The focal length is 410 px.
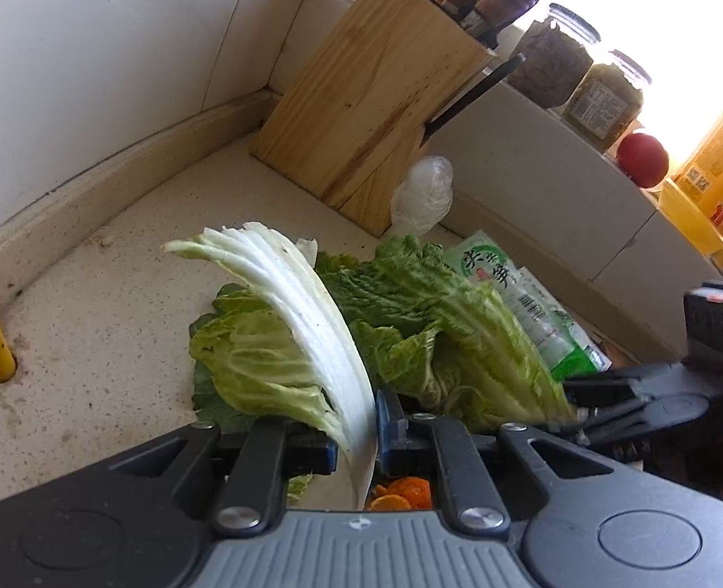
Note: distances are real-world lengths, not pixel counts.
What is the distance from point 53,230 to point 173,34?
145 mm

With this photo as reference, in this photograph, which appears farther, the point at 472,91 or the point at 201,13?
the point at 472,91

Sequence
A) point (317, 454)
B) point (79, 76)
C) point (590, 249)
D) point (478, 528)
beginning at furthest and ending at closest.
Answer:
point (590, 249), point (79, 76), point (317, 454), point (478, 528)

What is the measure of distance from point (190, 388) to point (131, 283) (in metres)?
0.078

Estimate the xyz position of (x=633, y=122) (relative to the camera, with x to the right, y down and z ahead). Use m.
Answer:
(0.310, -0.196, 0.370)

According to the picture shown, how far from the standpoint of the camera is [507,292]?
33.0 cm

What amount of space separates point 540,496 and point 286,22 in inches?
16.94

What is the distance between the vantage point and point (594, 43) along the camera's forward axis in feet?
1.092

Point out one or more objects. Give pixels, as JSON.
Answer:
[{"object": "white-stemmed cabbage leaf", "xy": [295, 324]}]

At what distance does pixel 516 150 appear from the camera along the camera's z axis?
1.278ft

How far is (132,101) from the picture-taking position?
218 millimetres

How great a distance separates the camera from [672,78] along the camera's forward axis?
38.5cm

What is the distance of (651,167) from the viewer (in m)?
0.371

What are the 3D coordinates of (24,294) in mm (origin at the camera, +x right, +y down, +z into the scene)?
(-192, 0, 179)

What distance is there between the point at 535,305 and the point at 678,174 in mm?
279

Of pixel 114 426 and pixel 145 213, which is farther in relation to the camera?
pixel 145 213

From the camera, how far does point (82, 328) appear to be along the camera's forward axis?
0.618ft

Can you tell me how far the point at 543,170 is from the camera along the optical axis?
0.394m
